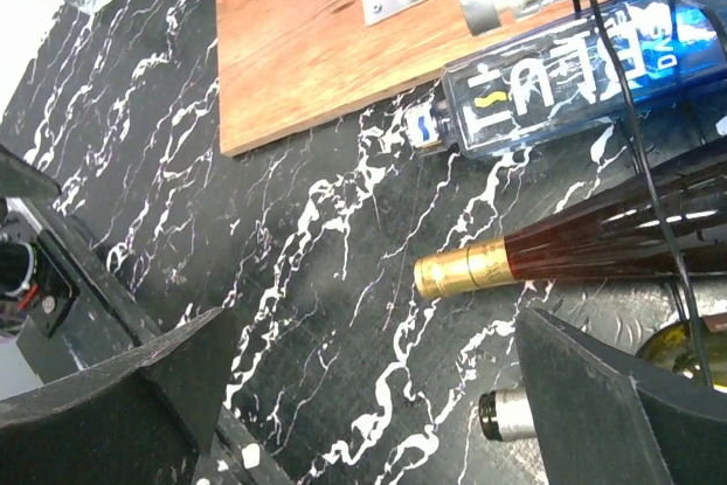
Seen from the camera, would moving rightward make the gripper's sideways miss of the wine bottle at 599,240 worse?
no

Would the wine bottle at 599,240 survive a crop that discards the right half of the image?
no

